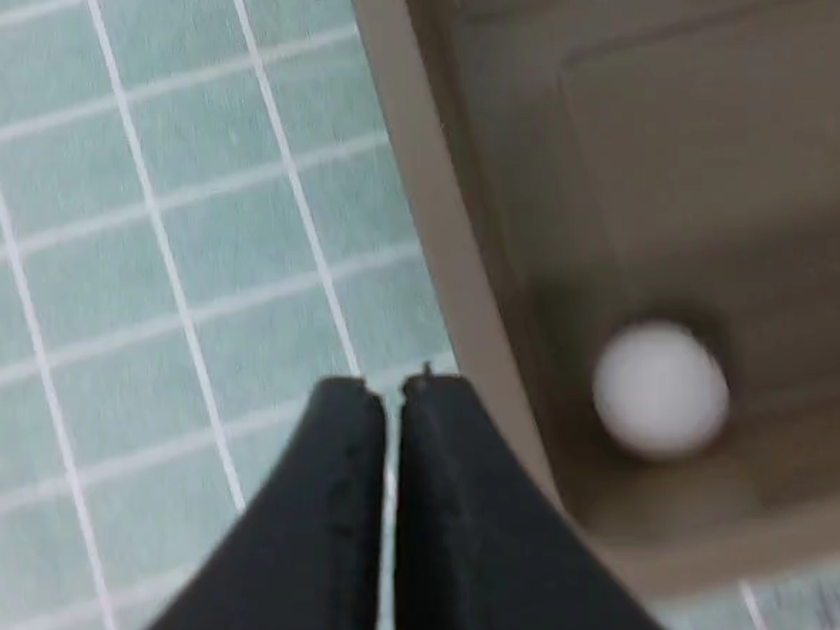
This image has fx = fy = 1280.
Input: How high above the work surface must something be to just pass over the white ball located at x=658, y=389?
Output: 3.5 centimeters
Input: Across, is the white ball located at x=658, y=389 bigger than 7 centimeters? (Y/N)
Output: N
